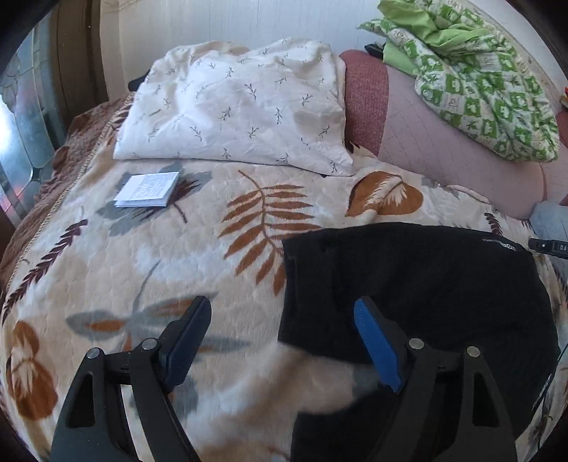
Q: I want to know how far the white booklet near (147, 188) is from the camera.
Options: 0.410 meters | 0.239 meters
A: 0.239 meters
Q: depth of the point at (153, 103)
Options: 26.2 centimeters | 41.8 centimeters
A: 26.2 centimeters
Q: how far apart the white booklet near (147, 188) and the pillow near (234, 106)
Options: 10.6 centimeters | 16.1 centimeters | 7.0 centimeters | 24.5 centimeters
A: 16.1 centimeters
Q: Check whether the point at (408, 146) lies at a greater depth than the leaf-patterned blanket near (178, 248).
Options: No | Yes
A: Yes
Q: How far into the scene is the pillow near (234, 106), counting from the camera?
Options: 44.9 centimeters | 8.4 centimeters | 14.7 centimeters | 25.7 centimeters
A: 25.7 centimeters
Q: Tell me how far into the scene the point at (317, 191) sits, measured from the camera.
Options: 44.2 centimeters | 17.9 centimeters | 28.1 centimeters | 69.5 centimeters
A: 28.1 centimeters
